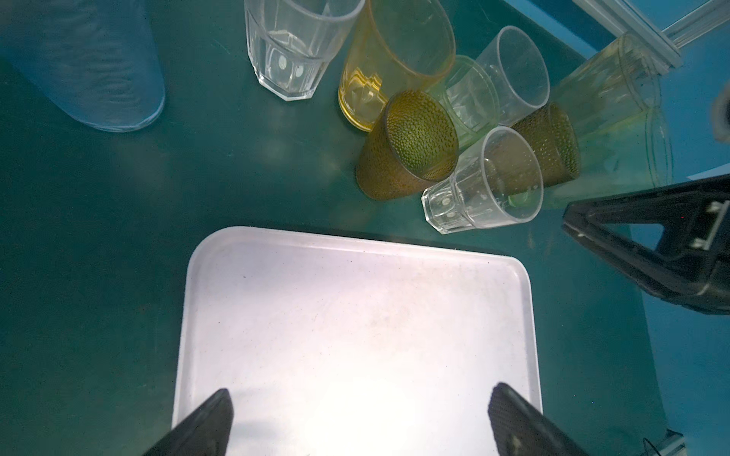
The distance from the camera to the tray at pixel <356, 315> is 0.24 meters.
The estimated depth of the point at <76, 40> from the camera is 0.11 meters.
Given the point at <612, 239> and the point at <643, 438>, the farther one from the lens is the point at <643, 438>.
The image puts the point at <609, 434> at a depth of 0.39 meters.
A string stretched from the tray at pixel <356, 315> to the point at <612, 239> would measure 0.20 meters.
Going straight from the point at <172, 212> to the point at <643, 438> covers 0.74 meters.
